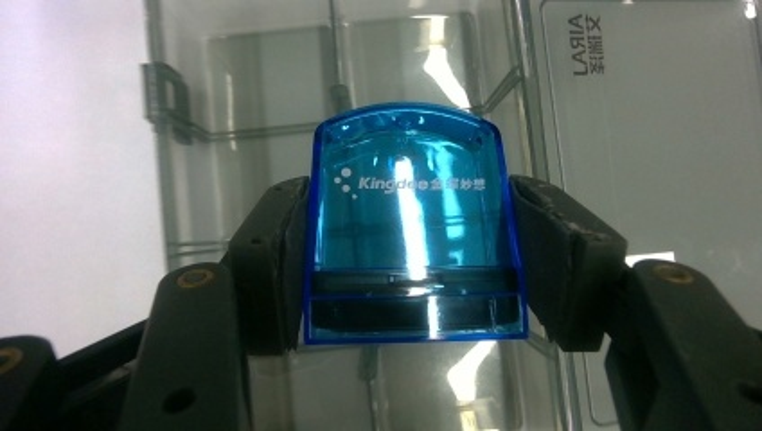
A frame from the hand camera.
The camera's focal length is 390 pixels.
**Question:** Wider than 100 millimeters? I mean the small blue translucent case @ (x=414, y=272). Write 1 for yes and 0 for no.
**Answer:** 0

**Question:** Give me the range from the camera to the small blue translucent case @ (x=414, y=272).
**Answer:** 8.4 centimeters

